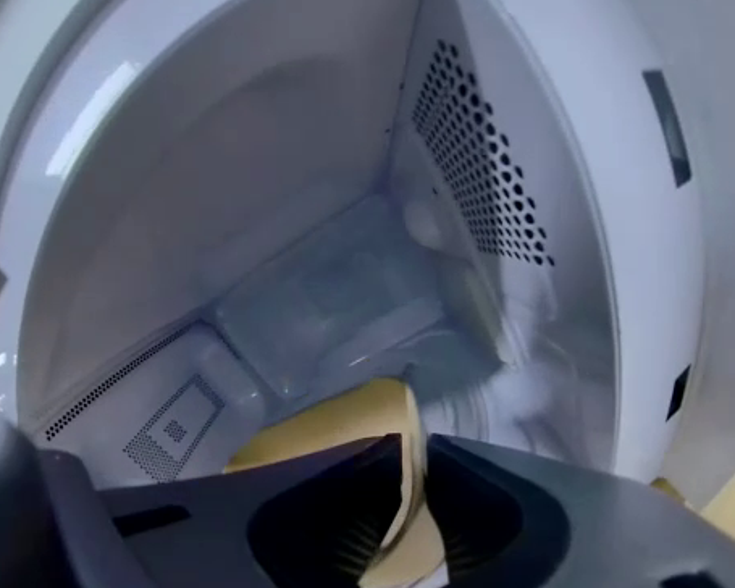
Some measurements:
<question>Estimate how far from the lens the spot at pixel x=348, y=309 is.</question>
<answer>30.5 centimetres.</answer>
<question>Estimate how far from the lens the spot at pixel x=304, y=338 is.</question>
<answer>32.1 centimetres.</answer>
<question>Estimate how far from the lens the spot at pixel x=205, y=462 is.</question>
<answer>21.0 centimetres.</answer>
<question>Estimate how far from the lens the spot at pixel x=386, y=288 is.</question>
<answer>28.6 centimetres.</answer>
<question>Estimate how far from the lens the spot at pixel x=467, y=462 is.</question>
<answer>6.6 centimetres.</answer>
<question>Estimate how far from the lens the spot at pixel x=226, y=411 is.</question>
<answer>27.6 centimetres.</answer>
